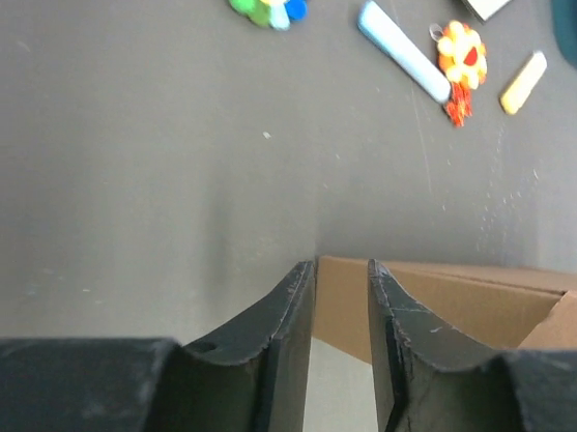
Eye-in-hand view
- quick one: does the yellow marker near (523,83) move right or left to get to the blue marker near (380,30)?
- left
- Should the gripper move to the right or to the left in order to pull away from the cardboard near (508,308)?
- left
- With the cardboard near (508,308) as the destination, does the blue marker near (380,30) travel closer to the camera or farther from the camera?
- closer
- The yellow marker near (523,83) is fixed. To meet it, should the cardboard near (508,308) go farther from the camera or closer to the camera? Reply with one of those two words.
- farther
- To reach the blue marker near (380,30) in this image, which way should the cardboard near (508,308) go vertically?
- up
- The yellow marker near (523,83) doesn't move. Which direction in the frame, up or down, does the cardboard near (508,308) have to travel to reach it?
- up
